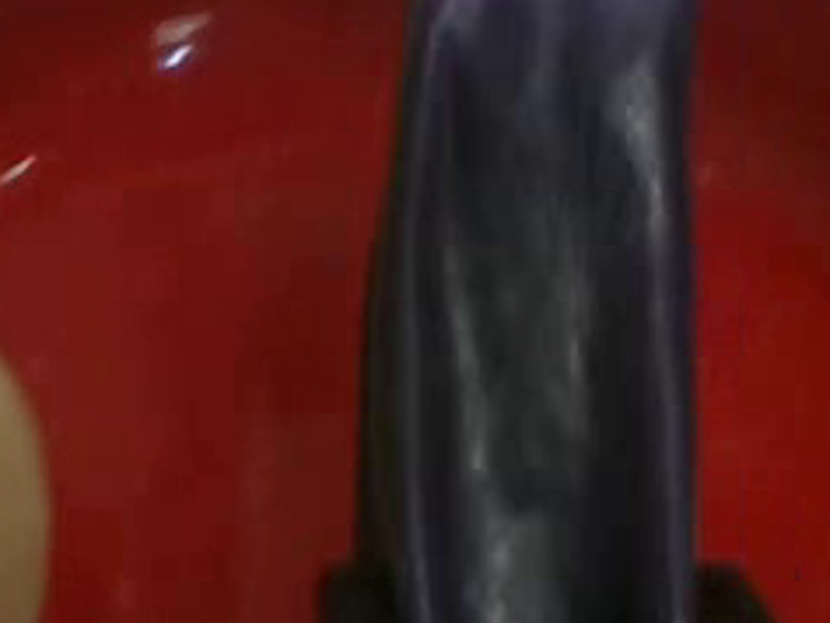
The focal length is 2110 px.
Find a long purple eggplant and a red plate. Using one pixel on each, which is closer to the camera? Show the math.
Long purple eggplant: pixel (534, 264), depth ≈ 17.0 cm
Red plate: pixel (82, 110), depth ≈ 31.6 cm
Comparison: 17.0 < 31.6
Answer: long purple eggplant
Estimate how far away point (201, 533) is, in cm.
29.5
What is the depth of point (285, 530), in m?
0.29
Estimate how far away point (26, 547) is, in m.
0.27
